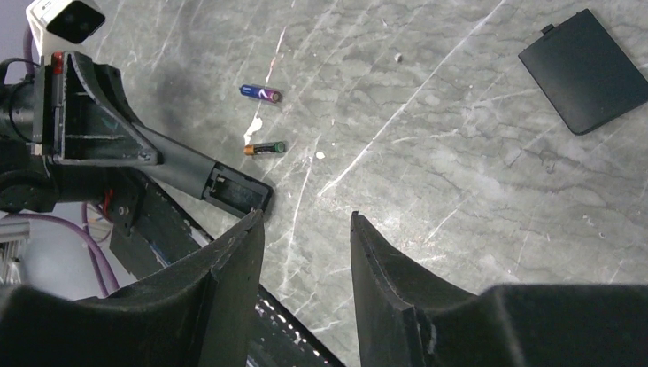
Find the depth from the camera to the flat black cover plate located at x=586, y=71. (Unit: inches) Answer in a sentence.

The photo places the flat black cover plate located at x=586, y=71 at a depth of 8 in.

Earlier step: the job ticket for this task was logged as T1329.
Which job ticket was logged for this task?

The job ticket was T1329.

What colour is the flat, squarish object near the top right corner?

The flat, squarish object is black.

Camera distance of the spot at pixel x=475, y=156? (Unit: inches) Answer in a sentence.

The distance from the camera to the spot at pixel x=475, y=156 is 9 in.

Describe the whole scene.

Two small batteries lie on a grey, marble-patterned surface, with a flat black squarish piece near the top right. Two dark gripper fingers reach in from the bottom edge. On the left is dark robotic equipment, with a long dark piece extending toward the batteries and purple cables nearby.

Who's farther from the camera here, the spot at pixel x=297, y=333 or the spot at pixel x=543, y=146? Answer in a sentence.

Between the spot at pixel x=297, y=333 and the spot at pixel x=543, y=146, the one lying at greater depth is the spot at pixel x=297, y=333.

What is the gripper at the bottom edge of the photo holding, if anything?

It is not holding anything; there is an open gap between its two fingers.

